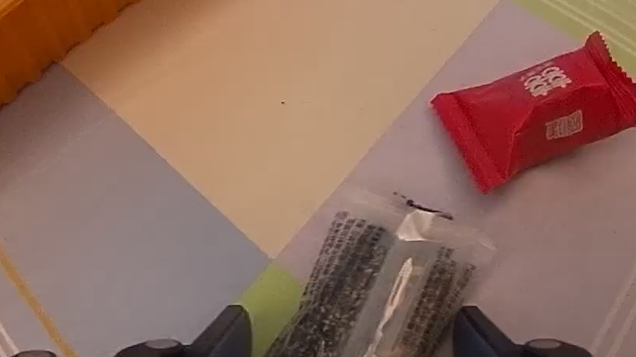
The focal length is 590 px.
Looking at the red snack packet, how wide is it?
3.2 centimetres
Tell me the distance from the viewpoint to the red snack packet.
17.3 centimetres
